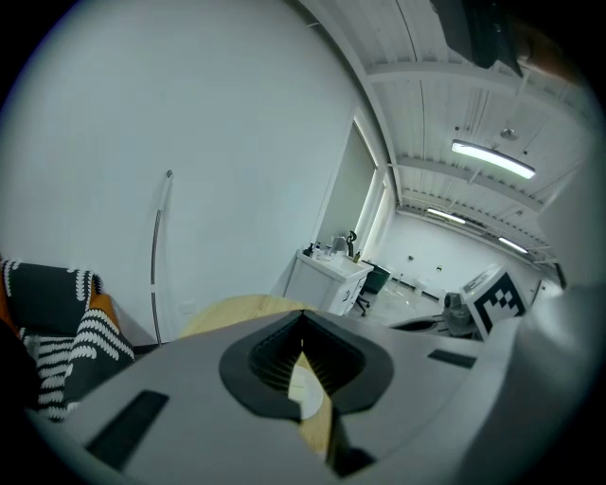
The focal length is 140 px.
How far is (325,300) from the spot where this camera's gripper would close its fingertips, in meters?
1.036

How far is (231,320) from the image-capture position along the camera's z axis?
0.407 metres

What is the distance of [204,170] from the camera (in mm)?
542

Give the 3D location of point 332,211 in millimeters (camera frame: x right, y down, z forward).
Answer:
(355, -351, 1611)

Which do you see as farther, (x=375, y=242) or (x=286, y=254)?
(x=375, y=242)

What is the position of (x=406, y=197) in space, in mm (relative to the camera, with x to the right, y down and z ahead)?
(2788, -1190, 3239)

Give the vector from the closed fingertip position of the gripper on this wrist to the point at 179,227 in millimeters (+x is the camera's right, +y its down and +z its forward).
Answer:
(-576, -120, 436)

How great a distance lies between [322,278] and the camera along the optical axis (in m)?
1.070

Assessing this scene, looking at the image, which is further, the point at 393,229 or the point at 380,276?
the point at 393,229

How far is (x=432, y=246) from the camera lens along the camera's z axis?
3612mm

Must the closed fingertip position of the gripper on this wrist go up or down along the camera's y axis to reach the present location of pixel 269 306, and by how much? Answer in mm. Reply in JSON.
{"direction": "down", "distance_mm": 209}

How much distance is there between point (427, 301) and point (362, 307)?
9.473 feet

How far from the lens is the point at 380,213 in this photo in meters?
3.154

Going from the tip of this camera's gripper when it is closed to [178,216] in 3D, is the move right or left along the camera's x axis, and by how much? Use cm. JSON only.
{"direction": "left", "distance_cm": 56.7}

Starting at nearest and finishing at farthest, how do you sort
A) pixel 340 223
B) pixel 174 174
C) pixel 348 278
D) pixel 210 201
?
pixel 174 174 < pixel 210 201 < pixel 348 278 < pixel 340 223

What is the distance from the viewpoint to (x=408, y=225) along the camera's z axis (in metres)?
4.012

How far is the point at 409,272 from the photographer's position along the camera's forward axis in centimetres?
395.7

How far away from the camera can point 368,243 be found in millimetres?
3215

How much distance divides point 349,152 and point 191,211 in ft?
5.505

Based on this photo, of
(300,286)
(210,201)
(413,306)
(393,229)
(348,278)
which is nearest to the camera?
(210,201)

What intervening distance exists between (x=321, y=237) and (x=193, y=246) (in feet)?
4.124

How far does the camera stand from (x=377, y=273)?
7.518ft

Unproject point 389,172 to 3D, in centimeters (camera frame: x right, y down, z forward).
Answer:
(180.5, -142.8, 252.1)

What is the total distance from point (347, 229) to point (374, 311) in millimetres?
1479

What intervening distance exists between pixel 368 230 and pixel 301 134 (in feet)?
7.938

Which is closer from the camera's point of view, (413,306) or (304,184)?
(304,184)

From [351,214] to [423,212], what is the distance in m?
3.418
